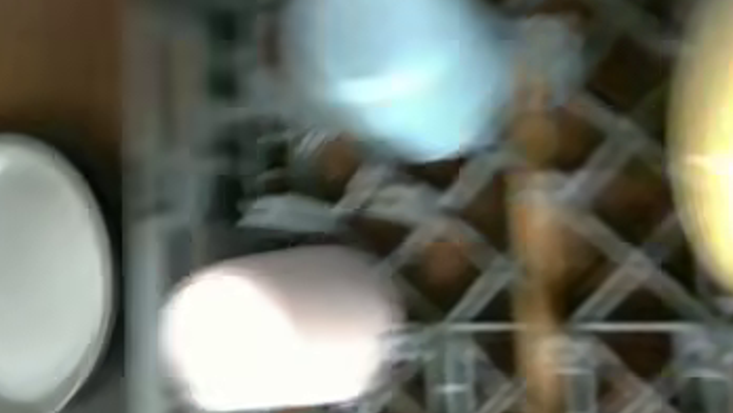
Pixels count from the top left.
- estimated depth of the spot at <129, 116> (cm): 41.3
- camera depth of the spot at <253, 180> (cm): 36.5
- the spot at <582, 87> distance from lens (cm): 31.9
- camera depth of the spot at <291, 306> (cm): 26.5
